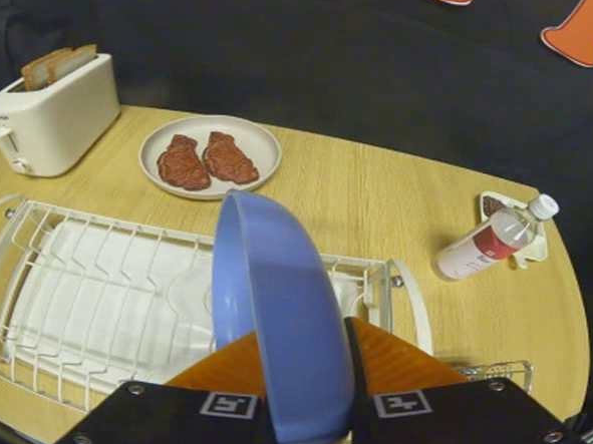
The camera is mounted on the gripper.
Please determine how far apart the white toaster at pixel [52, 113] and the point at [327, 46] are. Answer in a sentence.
The estimated distance from the point at [327, 46] to the white toaster at pixel [52, 113] is 15.1 in.
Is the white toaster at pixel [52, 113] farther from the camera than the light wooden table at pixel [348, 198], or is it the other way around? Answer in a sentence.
Of the pair the white toaster at pixel [52, 113] and the light wooden table at pixel [348, 198], the one farther out is the light wooden table.
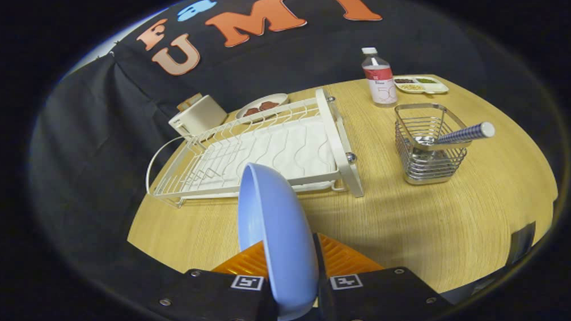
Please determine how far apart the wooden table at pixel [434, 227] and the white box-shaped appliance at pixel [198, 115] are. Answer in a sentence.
The estimated distance from the white box-shaped appliance at pixel [198, 115] to the wooden table at pixel [434, 227] is 26.4 in.
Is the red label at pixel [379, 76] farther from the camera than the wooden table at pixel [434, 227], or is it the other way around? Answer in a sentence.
Of the pair the red label at pixel [379, 76] and the wooden table at pixel [434, 227], the one farther out is the red label.
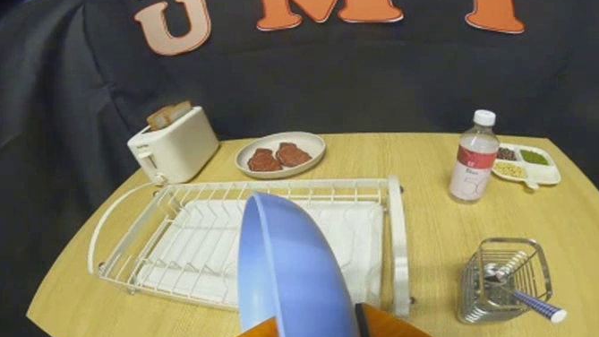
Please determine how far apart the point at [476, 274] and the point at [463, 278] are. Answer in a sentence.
The estimated distance from the point at [463, 278] to the point at [476, 274] is 2.1 in.
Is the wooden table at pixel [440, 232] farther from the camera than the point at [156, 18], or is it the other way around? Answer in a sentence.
Of the pair the wooden table at pixel [440, 232] and the point at [156, 18], the one farther out is the point at [156, 18].
